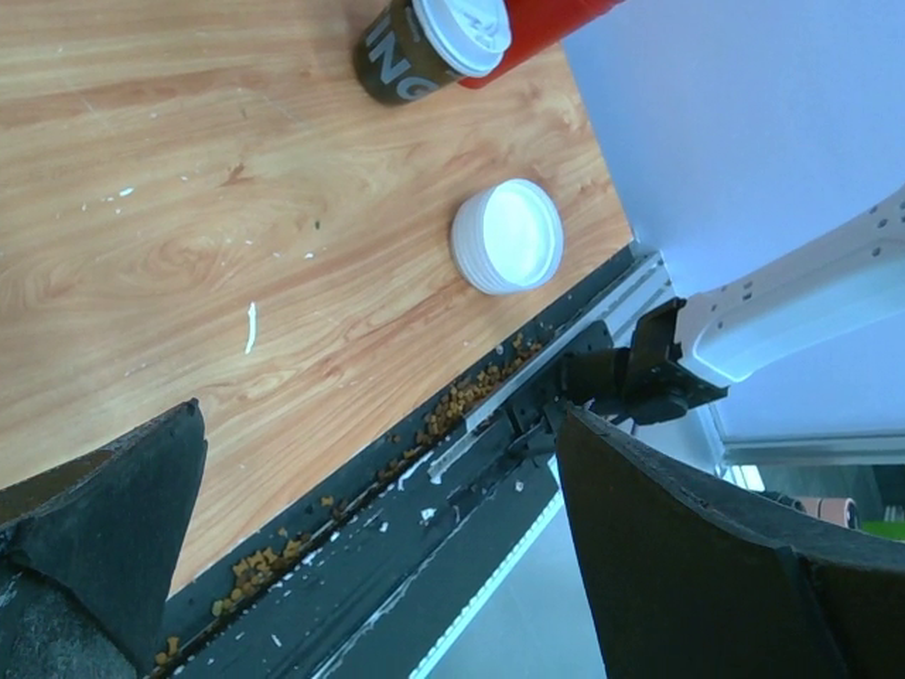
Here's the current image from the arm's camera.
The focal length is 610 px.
Operator: Report the distance the white lid at (477, 55) lies ahead of the fingertips along the gripper's heading. Use inches. Round it. Use a full sentence.
Robot: Depth-wise, along the approach, the white lid at (477, 55) lies in front of the fingers by 13 inches.
Operator: if the hand moves 20 inches straight ahead, does it still fall short of the cup at (434, 41)
Yes or no?
Robot: no
Operator: The cup at (434, 41), relative to the gripper: left side or right side? Use a full sentence.
Robot: The side of the gripper that the cup at (434, 41) is on is the right.
